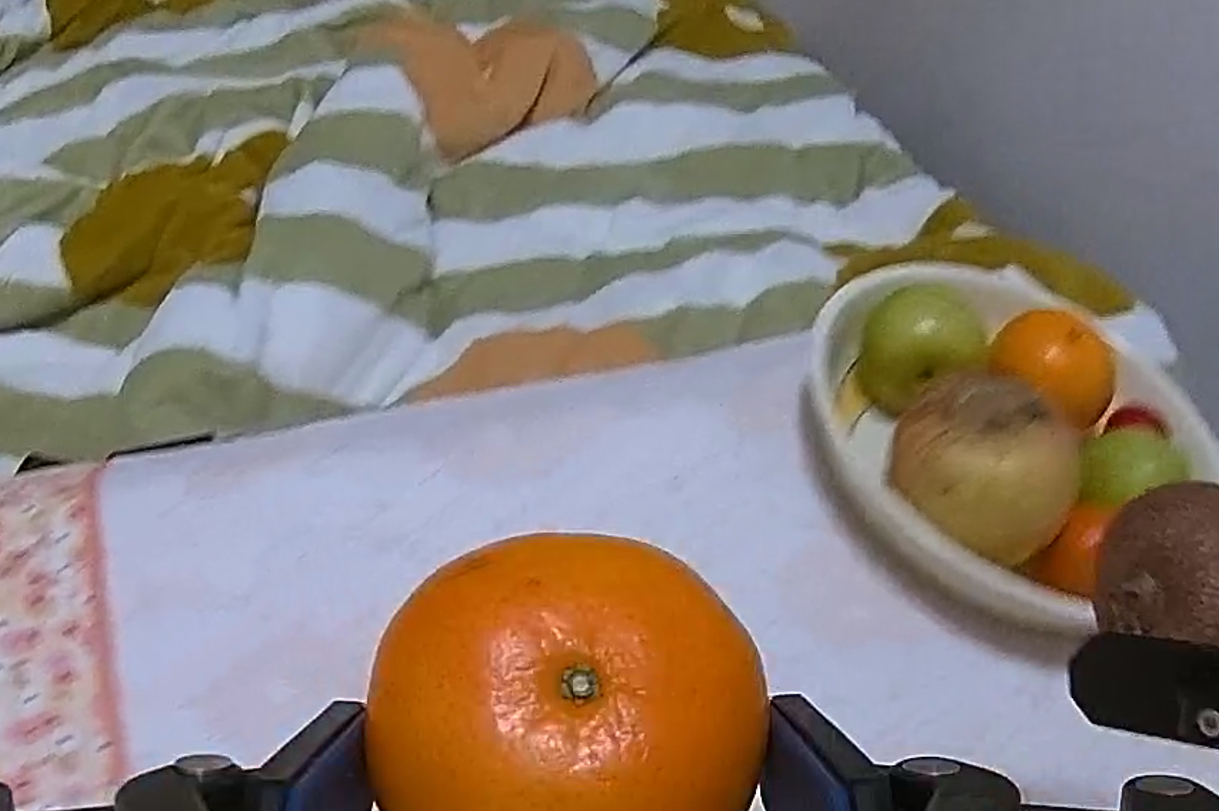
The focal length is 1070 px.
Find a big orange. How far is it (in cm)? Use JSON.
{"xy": [569, 707], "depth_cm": 13.0}
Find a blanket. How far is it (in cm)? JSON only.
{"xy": [5, 204], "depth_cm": 70.2}
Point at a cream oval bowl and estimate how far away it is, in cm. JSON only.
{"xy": [958, 566], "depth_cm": 34.6}
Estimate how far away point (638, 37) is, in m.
1.04
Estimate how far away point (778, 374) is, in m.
0.45
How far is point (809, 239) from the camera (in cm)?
81.4
